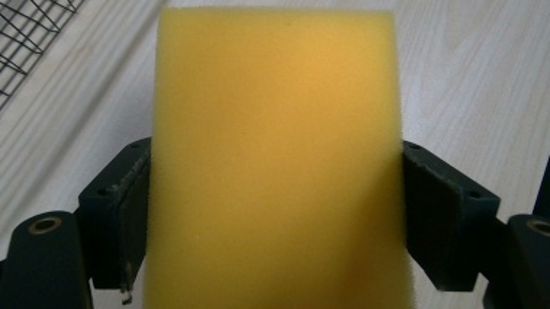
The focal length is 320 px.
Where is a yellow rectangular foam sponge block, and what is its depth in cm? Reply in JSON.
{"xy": [276, 157], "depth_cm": 7.8}
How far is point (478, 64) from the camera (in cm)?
17.5
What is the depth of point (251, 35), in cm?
7.9
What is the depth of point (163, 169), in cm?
7.9
